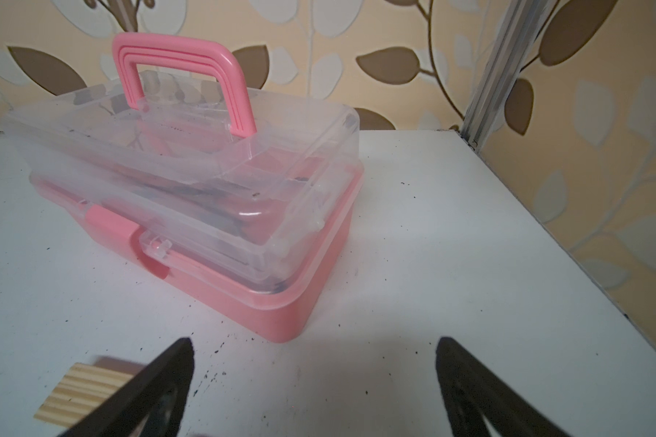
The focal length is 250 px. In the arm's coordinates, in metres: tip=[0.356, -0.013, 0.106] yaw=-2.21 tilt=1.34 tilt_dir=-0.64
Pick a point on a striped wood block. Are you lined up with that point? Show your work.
Striped wood block: pixel (77, 393)
Going straight down, the gripper lands at: (312, 424)
Gap right in the image ≈ -0.152 m
Gap up in the image ≈ 0.012 m
Image right, in the arm's axes = (cos(yaw), sin(yaw)) = (cos(-2.21), sin(-2.21)) = (-0.597, -0.803)
Image up, in the arm's axes = (-sin(yaw), cos(yaw)) = (0.803, -0.597)
Move = gap right × image right + gap up × image up = -0.152 × (-0.597, -0.803) + 0.012 × (0.803, -0.597) = (0.100, 0.115) m
New position = tip + move = (0.356, -0.013) + (0.100, 0.115) = (0.456, 0.102) m
Length of the move = √(0.100² + 0.115²) = 0.152 m
Lined up (within 0.02 m)? 0.152 ≥ 0.02, so no
